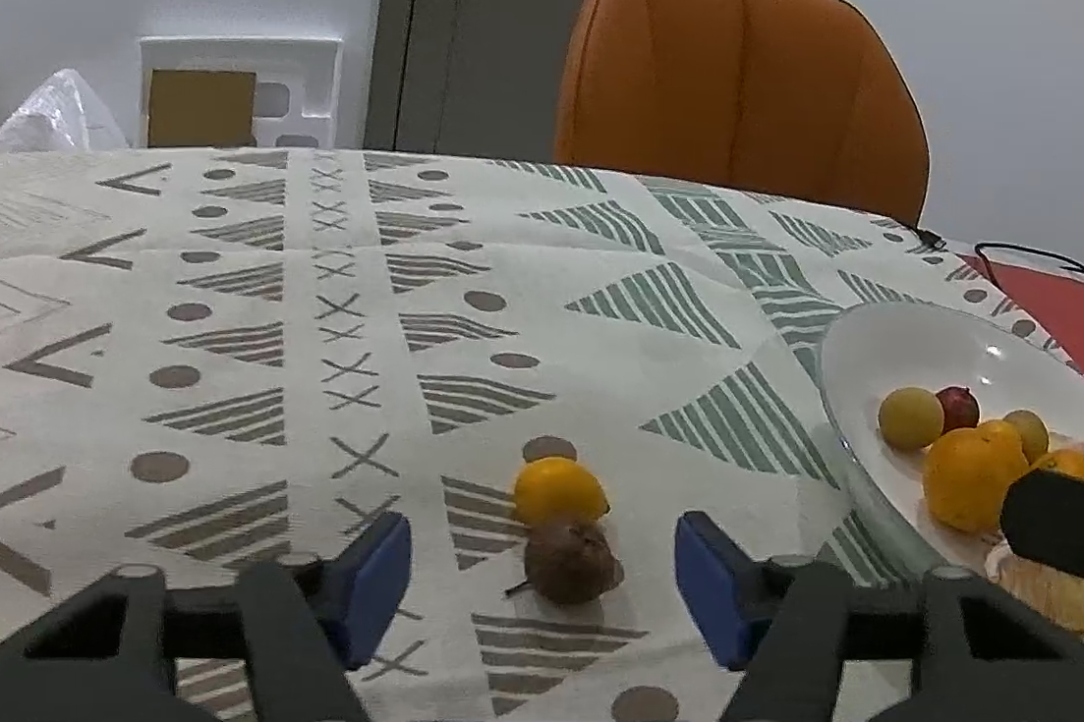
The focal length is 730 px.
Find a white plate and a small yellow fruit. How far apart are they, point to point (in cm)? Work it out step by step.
White plate: pixel (888, 347), depth: about 30.0 cm
Small yellow fruit: pixel (550, 488), depth: about 21.2 cm
Difference across the image: about 15.6 cm
Depth difference = 30.0 - 21.2 = 8.8 cm
Total distance = sqrt(difference across the image^2 + depth difference^2) = sqrt(15.6^2 + 8.8^2) = 17.9 cm
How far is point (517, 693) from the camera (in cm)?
17.2
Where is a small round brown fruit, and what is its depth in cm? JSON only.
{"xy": [959, 404], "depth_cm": 28.2}
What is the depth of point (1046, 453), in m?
0.274
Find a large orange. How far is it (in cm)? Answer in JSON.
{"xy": [971, 471], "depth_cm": 22.9}
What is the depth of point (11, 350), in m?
0.228
